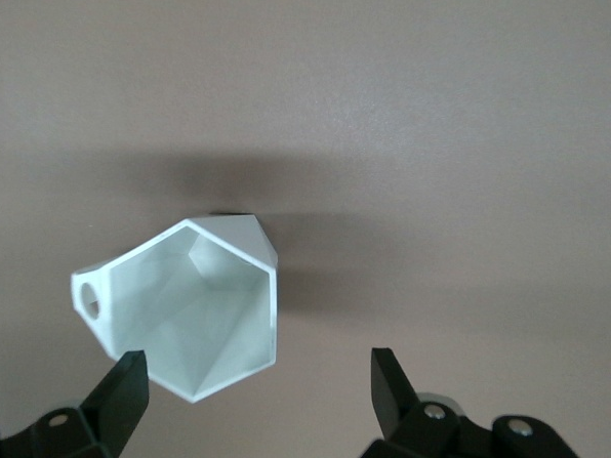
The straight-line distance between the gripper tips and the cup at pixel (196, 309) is 3.7 inches.
